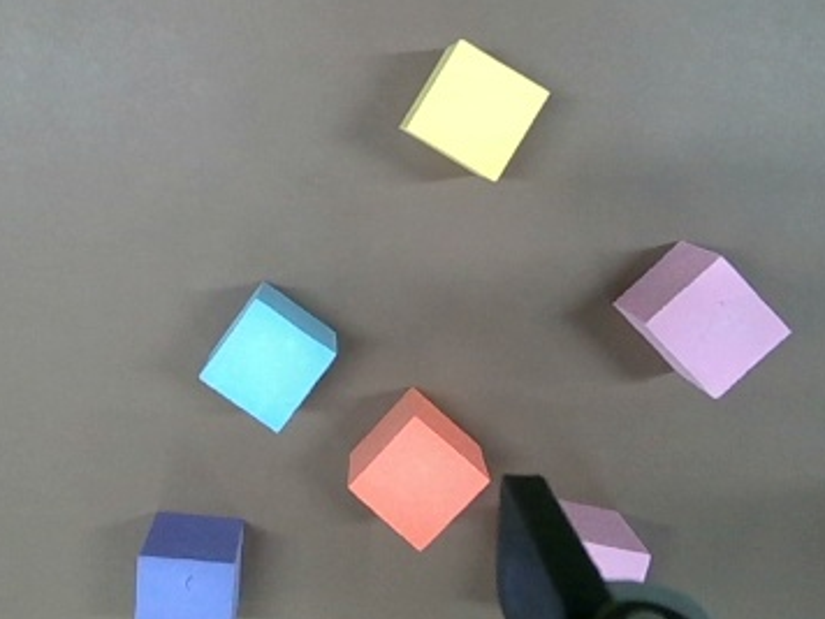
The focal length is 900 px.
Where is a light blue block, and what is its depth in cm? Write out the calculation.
Position in the image: (274, 351)
Endpoints: (231, 329), (312, 387)
Span in pixels = sqrt((312 - 231)^2 + (387 - 329)^2) = 100 px
True span: about 6.0 cm
Distance = focal length * true span / span in pixels = 900 * 6.0 / 100 = 54.0 cm
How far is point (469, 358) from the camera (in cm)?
59.3
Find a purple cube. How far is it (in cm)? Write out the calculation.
Position in the image: (193, 552)
Endpoints: (138, 577), (238, 587)
Span in pixels = sqrt((238 - 138)^2 + (587 - 577)^2) = 100 px
True span: about 6.2 cm
Distance = focal length * true span / span in pixels = 900 * 6.2 / 100 = 55.8 cm
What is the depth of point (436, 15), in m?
0.574
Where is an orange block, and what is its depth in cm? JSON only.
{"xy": [418, 471], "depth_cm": 53.8}
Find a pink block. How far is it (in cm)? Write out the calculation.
Position in the image: (691, 304)
Endpoints: (653, 265), (750, 368)
Span in pixels = sqrt((750 - 653)^2 + (368 - 265)^2) = 141 px
True span: about 8.1 cm
Distance = focal length * true span / span in pixels = 900 * 8.1 / 141 = 51.7 cm
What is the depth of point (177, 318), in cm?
59.9
